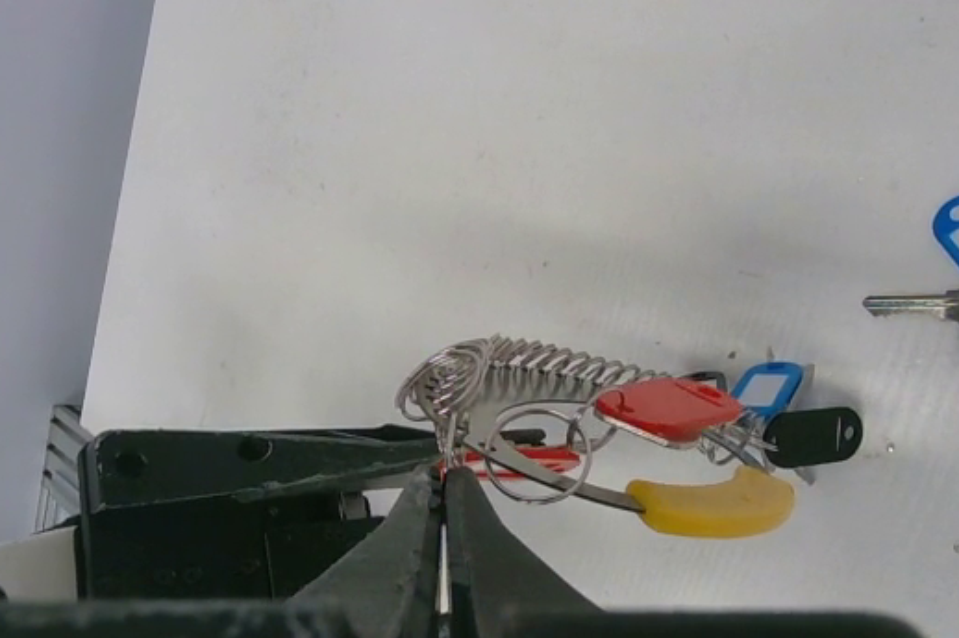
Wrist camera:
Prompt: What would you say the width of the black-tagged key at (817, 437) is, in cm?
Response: 2.2

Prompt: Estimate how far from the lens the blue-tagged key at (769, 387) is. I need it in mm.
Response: 286

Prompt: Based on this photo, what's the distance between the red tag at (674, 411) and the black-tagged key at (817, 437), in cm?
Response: 11.0

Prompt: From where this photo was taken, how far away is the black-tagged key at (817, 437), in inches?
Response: 10.8

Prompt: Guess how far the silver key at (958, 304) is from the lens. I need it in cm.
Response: 26.8

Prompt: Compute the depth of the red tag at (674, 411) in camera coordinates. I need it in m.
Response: 0.199

